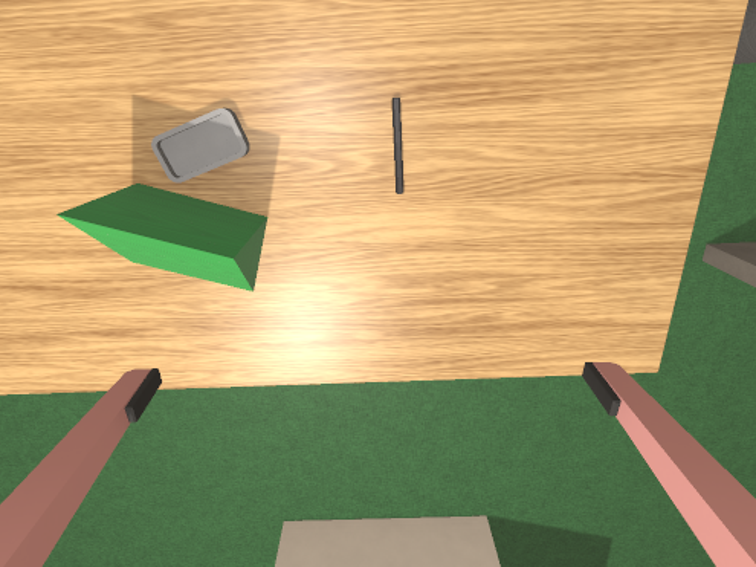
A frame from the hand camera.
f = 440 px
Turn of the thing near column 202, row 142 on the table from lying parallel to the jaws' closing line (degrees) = 20
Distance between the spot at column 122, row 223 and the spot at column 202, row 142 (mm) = 113
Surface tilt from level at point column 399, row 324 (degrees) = 0
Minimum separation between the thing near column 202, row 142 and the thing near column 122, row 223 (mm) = 13
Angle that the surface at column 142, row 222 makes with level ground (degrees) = 90
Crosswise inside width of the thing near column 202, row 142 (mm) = 34
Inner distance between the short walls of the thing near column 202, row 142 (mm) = 70
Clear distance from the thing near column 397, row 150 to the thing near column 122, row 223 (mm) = 125
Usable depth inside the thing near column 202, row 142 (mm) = 8
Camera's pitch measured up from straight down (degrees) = 24
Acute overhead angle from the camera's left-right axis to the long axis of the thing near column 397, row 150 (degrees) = 86
